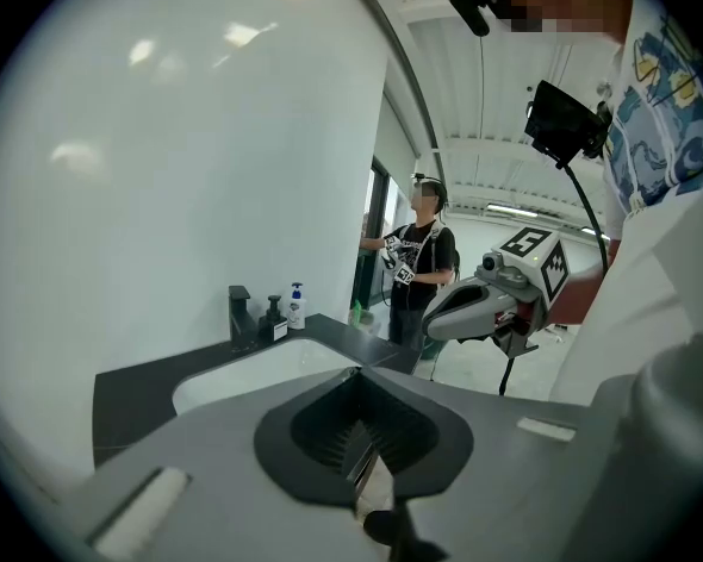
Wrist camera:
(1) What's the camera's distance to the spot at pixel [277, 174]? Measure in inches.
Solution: 19.3 in
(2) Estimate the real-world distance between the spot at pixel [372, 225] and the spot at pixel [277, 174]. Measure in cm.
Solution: 127.4 cm
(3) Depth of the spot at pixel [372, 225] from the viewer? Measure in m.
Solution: 1.673 m
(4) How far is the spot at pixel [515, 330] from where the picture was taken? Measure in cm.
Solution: 17.8 cm
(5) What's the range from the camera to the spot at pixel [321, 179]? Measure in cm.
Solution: 64.3 cm
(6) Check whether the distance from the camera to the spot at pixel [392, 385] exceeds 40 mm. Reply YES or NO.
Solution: YES
